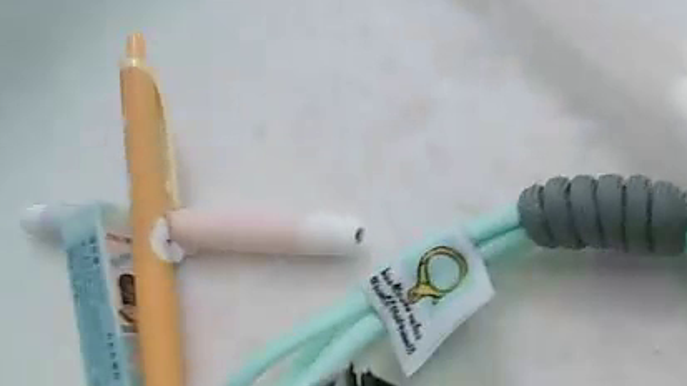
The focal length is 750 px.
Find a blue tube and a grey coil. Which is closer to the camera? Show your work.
Blue tube: at (92, 303), depth ≈ 19.8 cm
Grey coil: at (607, 212), depth ≈ 14.2 cm
Compare the depths: 14.2 < 19.8
Closer: grey coil
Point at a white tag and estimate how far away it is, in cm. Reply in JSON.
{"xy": [429, 295], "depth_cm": 15.1}
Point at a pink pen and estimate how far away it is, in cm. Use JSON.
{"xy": [263, 232], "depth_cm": 19.4}
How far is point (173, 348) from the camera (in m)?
0.19
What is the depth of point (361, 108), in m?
0.21
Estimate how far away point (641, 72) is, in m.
0.18
